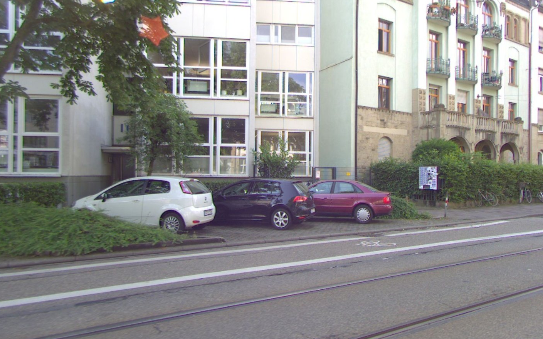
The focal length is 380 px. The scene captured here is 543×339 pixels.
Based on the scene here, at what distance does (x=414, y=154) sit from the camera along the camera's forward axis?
1973 cm

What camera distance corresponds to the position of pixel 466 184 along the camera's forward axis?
18.0 meters

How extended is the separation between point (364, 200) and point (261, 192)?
355 cm

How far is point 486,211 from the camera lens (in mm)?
15492

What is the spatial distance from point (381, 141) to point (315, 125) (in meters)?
4.27

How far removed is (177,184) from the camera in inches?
382

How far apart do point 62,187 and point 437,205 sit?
1576 centimetres

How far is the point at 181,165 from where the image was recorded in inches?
643

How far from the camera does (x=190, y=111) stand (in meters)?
18.8

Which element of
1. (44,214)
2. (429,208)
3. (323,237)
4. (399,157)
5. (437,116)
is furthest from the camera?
(437,116)

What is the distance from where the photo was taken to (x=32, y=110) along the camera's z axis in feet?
67.6

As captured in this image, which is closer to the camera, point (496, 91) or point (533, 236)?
point (533, 236)

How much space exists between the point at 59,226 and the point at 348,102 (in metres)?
17.5

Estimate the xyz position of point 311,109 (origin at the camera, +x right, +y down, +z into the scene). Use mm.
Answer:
(2625, -3752, 24737)

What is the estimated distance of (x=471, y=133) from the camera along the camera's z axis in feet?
81.3

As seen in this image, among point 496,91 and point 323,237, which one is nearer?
point 323,237

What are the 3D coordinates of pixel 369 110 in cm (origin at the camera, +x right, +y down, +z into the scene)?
(595, -345, 2282)

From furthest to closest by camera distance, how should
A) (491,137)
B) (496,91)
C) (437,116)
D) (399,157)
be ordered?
(496,91) → (491,137) → (437,116) → (399,157)

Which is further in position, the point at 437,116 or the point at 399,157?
the point at 437,116

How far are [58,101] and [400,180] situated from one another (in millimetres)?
15749

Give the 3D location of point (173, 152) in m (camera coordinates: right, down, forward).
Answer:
(-4.22, -0.70, 16.53)

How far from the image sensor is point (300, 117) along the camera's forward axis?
24.6m

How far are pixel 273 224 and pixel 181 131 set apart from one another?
22.2ft
